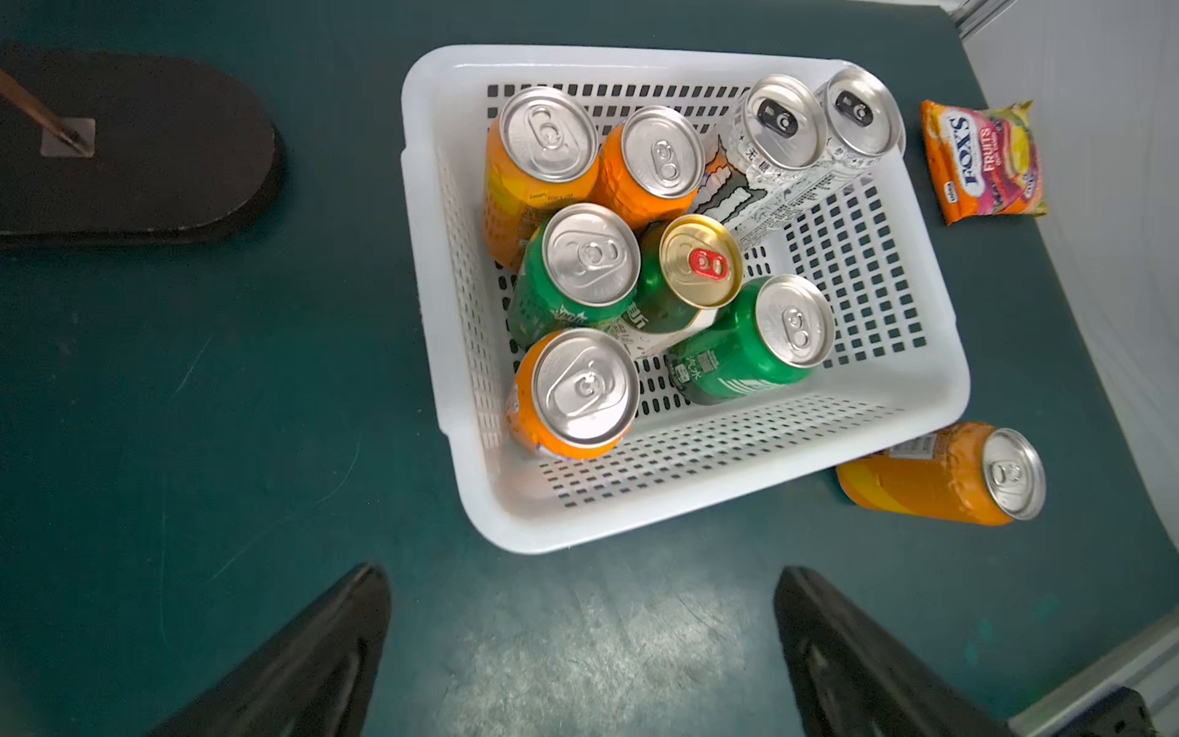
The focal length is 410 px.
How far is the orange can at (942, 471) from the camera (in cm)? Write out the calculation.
True span: about 6.2 cm
Edges: (936, 518), (948, 427)
Apparent span = sqrt((948 - 936)^2 + (518 - 427)^2) = 92 px
Distance from the camera = focal length * true span / apparent span = 410 * 6.2 / 92 = 27.6 cm
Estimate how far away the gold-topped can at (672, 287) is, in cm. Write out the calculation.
True span: about 5.3 cm
Edges: (641, 259), (712, 322)
Apparent span = sqrt((712 - 641)^2 + (322 - 259)^2) = 95 px
Distance from the camera = focal length * true span / apparent span = 410 * 5.3 / 95 = 22.9 cm
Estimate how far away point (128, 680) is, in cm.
22.4
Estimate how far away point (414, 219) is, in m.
0.212
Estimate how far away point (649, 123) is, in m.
0.240
